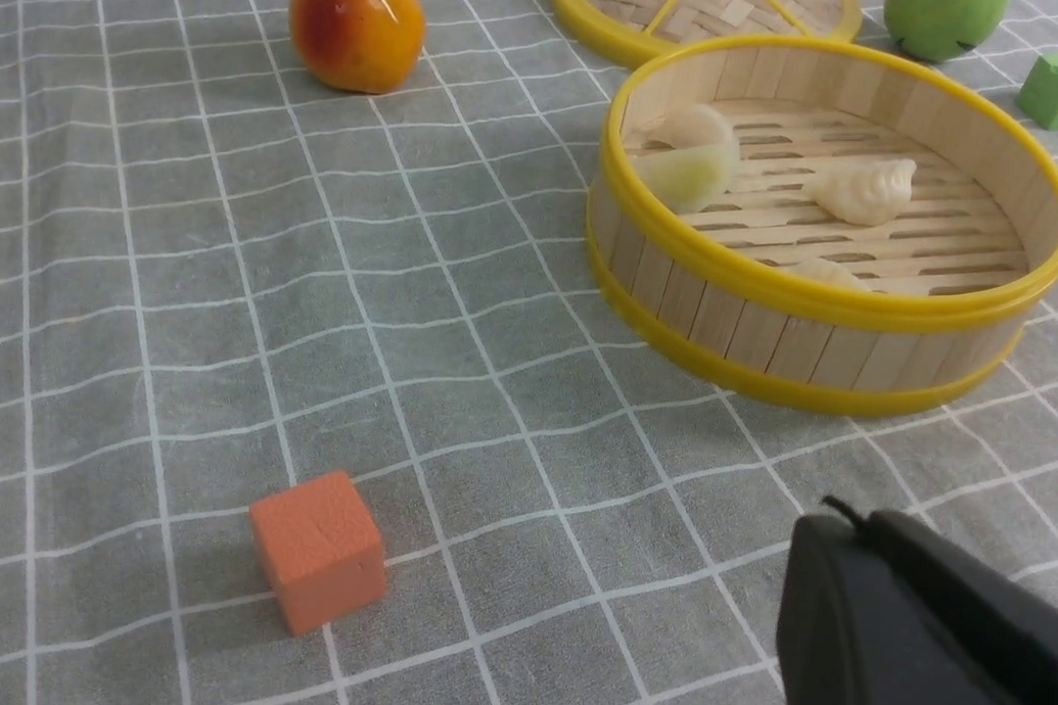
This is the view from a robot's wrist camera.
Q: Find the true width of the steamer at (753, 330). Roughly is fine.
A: about 8 inches
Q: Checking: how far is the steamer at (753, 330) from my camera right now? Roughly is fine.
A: about 15 inches
